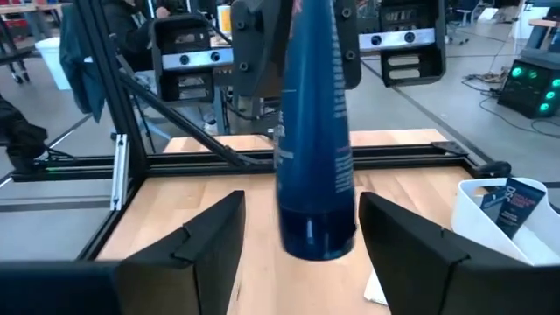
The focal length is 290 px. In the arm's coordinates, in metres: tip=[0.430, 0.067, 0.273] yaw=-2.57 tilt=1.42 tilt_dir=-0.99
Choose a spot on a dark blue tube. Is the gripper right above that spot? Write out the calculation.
Dark blue tube: pixel (313, 150)
Where the gripper would land: (306, 203)
Offset right in the picture: about 0.001 m
Offset up in the picture: about -0.011 m (measured parallel to the ground, though from here the point appears above the landing spot)
Picture right, in the arm's axes = (cos(yaw), sin(yaw)) = (cos(-2.57), sin(-2.57)) = (-0.841, -0.541)
Picture up, in the arm's axes = (-sin(yaw), cos(yaw)) = (0.541, -0.841)
Move = offset right * picture right + offset up * picture up = 0.001 * (-0.841, -0.541) + (-0.011) * (0.541, -0.841) = (-0.007, 0.009) m
New position = tip + move = (0.430, 0.067) + (-0.007, 0.009) = (0.423, 0.076) m
Distance to move = sqrt((-0.007)^2 + 0.009^2) = 0.011 m
Lined up (within 0.02 m)? 0.011 < 0.02, so yes
